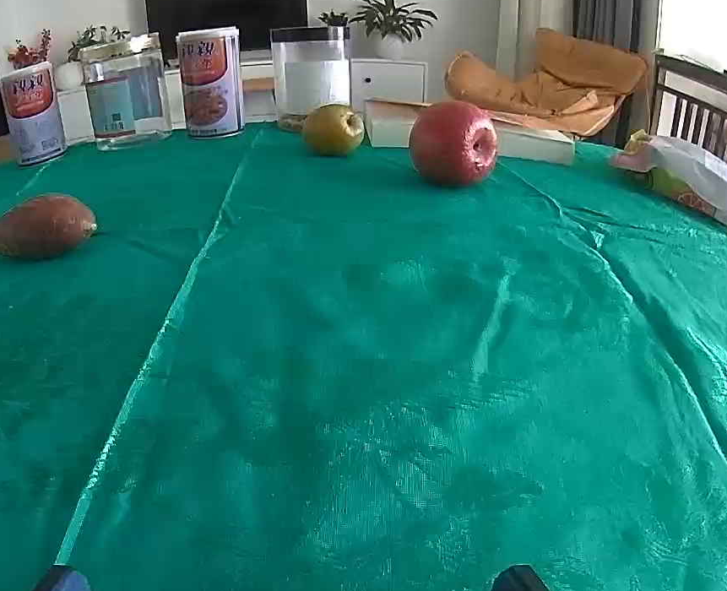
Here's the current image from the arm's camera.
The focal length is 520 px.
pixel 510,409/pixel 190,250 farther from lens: Pixel 190,250
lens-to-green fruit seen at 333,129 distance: 0.431 m
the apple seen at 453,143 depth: 0.358 m
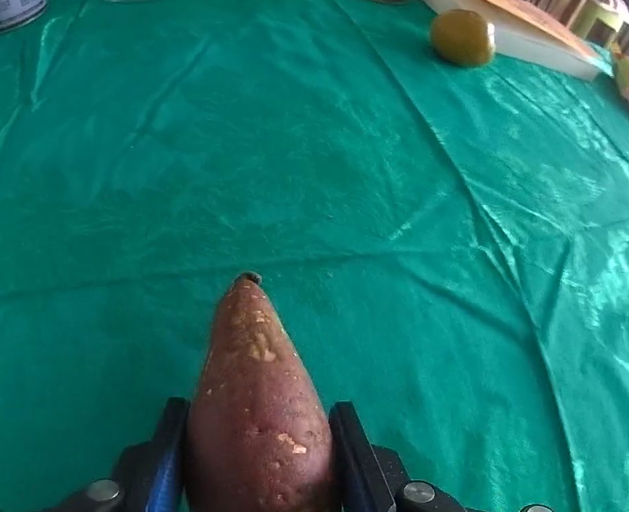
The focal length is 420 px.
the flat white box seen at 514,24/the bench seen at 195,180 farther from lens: The flat white box
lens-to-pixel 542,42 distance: 0.330 m
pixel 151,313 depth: 0.139 m
